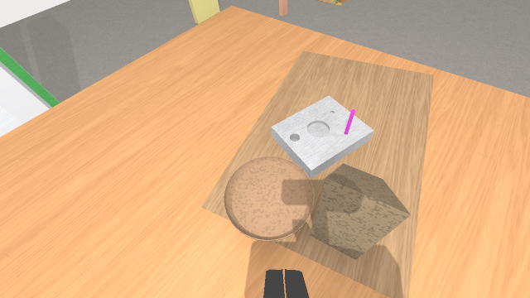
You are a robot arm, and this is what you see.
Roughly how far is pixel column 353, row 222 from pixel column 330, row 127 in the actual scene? 19.1 cm
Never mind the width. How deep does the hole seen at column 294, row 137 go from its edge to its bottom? 1.3 cm
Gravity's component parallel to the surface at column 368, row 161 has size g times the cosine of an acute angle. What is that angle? 90 deg
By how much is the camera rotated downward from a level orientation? 54 deg
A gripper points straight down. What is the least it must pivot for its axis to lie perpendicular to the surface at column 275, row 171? 0 deg
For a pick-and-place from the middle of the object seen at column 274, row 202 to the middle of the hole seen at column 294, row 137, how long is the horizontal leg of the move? 10.0 cm
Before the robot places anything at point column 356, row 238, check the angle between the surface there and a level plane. 90 deg
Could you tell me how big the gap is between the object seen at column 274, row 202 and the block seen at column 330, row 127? 0.6 cm
